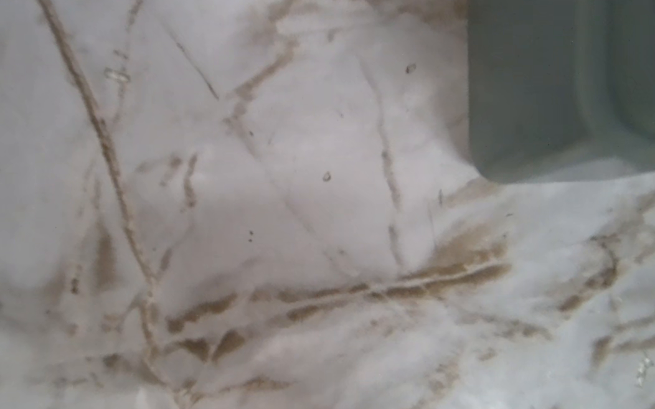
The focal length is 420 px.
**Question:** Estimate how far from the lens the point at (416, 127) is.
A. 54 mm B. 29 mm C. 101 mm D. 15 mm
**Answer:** C

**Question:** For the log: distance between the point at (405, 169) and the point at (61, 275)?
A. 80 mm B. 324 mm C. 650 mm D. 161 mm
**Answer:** A

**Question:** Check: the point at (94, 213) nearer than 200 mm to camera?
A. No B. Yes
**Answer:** B

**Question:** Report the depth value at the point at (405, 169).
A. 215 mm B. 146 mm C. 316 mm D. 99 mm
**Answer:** D

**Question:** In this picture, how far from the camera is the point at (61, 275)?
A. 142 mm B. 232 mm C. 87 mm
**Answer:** C

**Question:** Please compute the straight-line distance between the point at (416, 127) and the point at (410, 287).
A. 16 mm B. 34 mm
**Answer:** B

